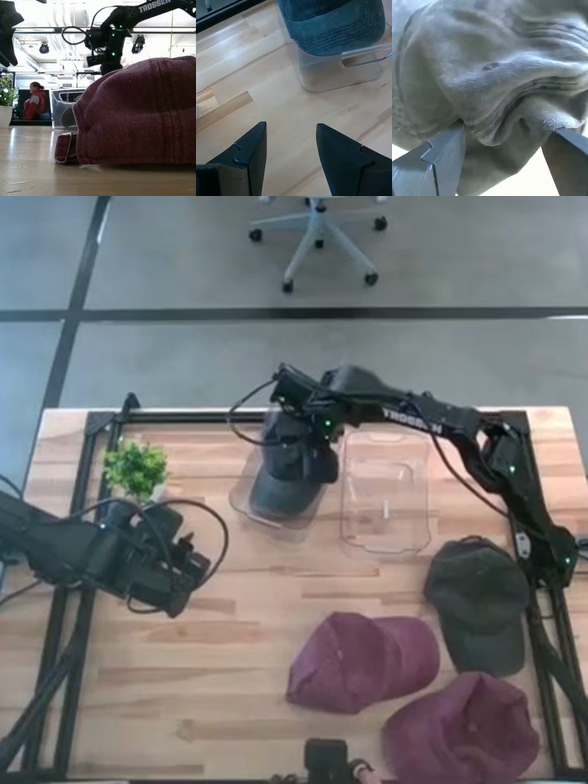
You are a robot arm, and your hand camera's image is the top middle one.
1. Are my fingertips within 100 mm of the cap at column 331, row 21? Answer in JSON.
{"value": false}
